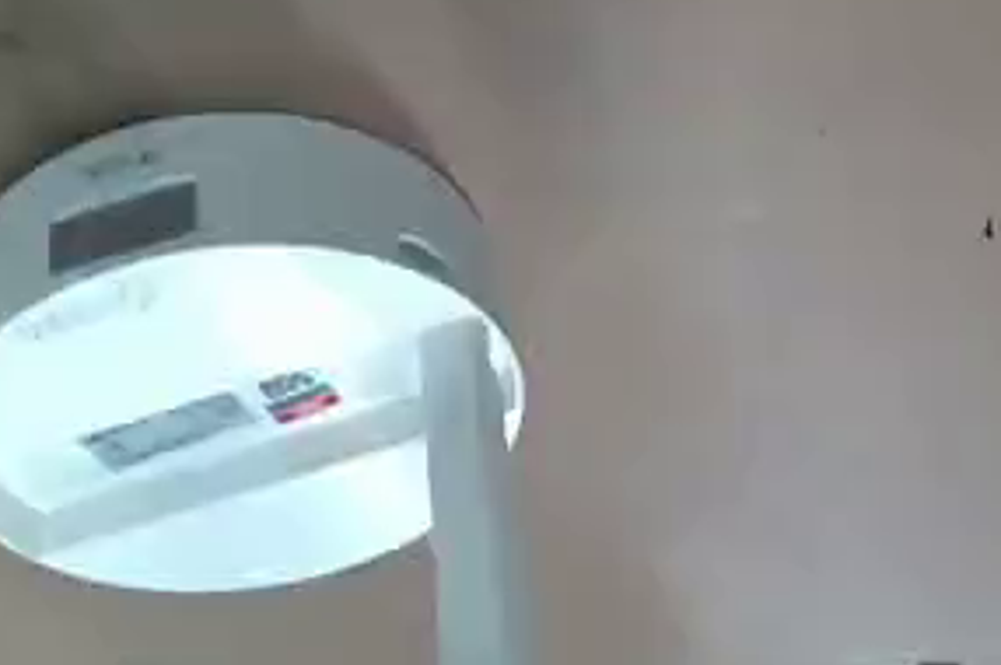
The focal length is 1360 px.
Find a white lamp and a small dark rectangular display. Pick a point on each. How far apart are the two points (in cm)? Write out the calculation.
White lamp: pixel (239, 369), depth ≈ 26.5 cm
Small dark rectangular display: pixel (99, 236), depth ≈ 24.3 cm
Gap in the image plane ≈ 3.2 cm
Depth gap = 26.5 − 24.3 = 2.2 cm
Total distance = √(gap in the image plane² + depth gap²) = √(3.2² + 2.2²) = 3.9 cm
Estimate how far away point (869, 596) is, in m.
0.495
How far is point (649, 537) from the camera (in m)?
0.423
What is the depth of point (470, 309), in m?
0.269
